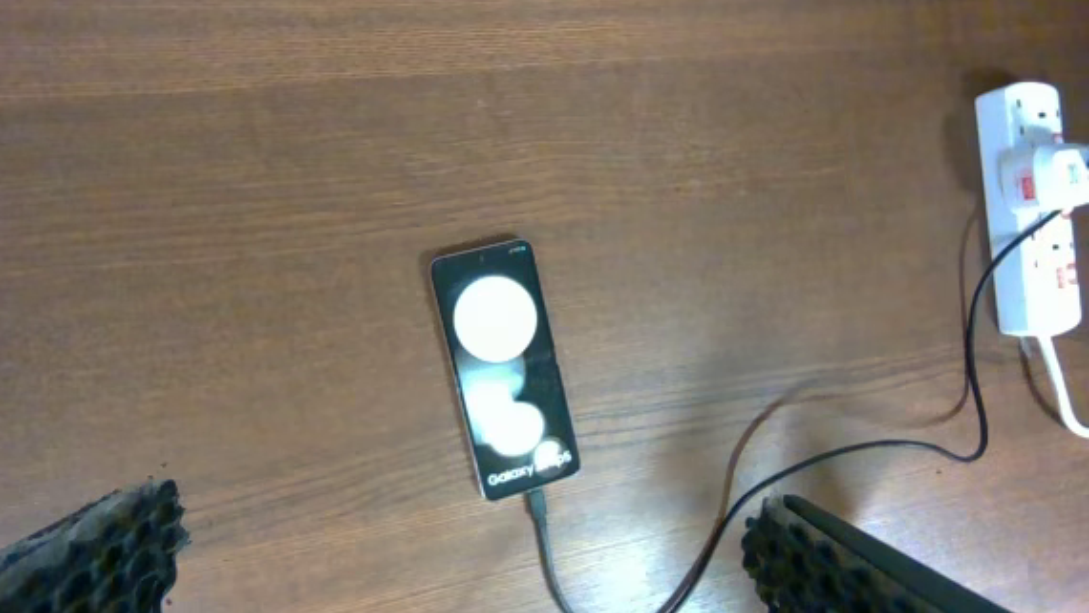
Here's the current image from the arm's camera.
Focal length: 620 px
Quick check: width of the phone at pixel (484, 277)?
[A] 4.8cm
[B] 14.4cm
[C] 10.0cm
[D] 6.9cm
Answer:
[D] 6.9cm
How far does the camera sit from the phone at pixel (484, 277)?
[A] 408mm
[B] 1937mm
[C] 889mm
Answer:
[A] 408mm
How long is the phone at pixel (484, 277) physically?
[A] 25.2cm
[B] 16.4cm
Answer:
[B] 16.4cm
